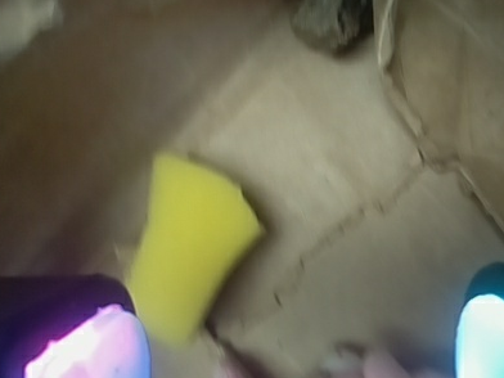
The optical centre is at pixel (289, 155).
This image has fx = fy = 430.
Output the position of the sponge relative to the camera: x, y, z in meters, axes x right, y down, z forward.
(-0.028, 0.023, 0.137)
